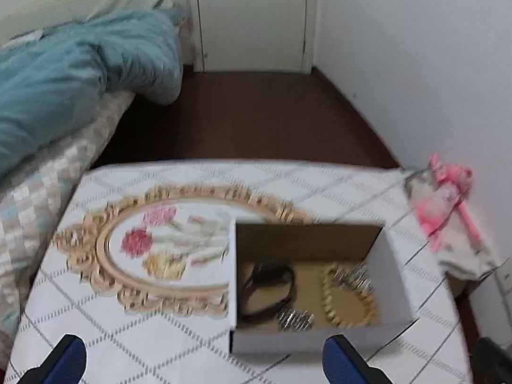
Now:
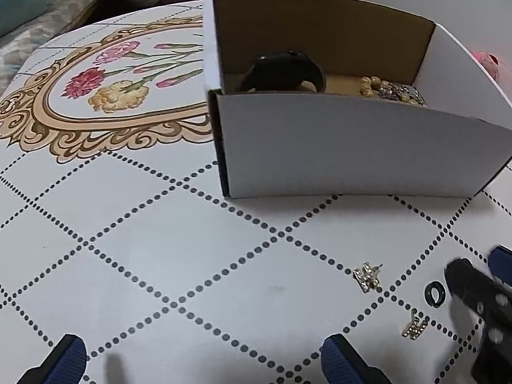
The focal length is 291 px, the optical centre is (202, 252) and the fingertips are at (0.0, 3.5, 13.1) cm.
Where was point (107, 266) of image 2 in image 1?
out of view
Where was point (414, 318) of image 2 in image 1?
out of view
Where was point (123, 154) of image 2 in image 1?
[170, 318]
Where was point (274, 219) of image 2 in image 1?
[255, 366]
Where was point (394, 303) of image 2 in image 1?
out of view
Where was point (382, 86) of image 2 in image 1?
[336, 272]
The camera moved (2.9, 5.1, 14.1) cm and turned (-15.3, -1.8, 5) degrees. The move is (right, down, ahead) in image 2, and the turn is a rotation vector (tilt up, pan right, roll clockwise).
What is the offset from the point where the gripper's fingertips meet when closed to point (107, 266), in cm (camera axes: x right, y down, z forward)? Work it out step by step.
Same point in image 1: out of view, so can't triangulate
Depth: about 14.6 cm
Right of the camera = (x - centre x) * depth / focal length = (107 - 202) * 14.6 / 291 = -4.8 cm
Down from the camera = (y - centre y) * depth / focal length = (266 - 252) * 14.6 / 291 = 0.7 cm
Offset = (right, down, depth) - fingertips = (-4.8, 0.7, 14.6) - (0.0, 3.5, 13.1) = (-4.8, -2.8, 1.5) cm
Between the fingers? no
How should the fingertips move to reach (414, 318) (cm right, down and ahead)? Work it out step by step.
Same point in image 1: out of view, so can't triangulate
Depth: about 11.4 cm
Right of the camera: about 10.6 cm
Down from the camera: about 3.3 cm
Offset = (right, down, depth) - fingertips = (10.6, 3.3, 11.4) - (0.0, 3.5, 13.1) = (10.6, -0.2, -1.7) cm
Between the fingers? no
